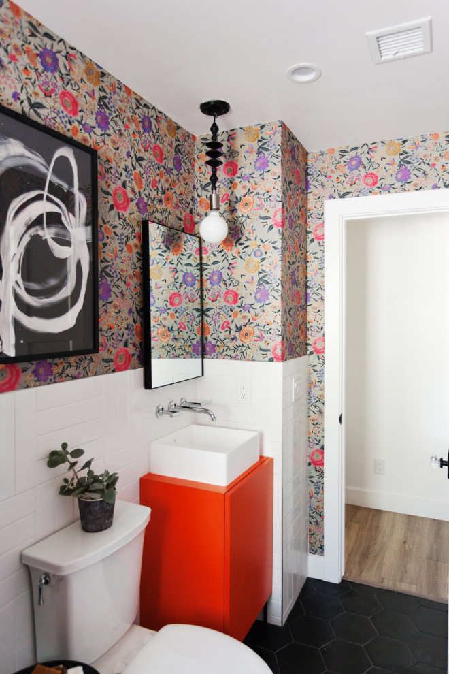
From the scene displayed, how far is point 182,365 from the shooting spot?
217 centimetres

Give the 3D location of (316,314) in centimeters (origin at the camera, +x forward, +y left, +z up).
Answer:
(260, -53, 13)

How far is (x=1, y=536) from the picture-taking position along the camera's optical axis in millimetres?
1297

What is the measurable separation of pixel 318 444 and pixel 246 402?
0.61 m

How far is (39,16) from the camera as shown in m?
1.41

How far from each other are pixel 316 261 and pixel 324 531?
1.53 meters

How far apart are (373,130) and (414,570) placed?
2.45 m

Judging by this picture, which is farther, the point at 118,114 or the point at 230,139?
the point at 230,139

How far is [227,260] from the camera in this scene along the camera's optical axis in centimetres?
231

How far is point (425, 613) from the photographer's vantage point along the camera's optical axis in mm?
2291

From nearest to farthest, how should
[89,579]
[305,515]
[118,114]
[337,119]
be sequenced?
1. [89,579]
2. [118,114]
3. [337,119]
4. [305,515]

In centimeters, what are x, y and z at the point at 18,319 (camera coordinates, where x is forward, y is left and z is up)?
(132, 60, 5)

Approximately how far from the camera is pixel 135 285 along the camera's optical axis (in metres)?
1.89

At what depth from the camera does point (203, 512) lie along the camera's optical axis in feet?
5.88

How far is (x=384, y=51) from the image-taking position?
5.28 feet

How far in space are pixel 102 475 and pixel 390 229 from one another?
8.99 feet

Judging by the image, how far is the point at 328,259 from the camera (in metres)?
2.55

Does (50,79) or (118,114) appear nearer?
(50,79)

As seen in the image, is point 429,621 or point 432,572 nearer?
point 429,621

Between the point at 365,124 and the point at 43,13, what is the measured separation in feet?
4.90

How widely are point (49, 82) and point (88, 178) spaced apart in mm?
304

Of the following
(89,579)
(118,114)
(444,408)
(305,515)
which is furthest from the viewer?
(444,408)

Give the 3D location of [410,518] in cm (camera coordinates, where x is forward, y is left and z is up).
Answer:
(330, -135, -131)
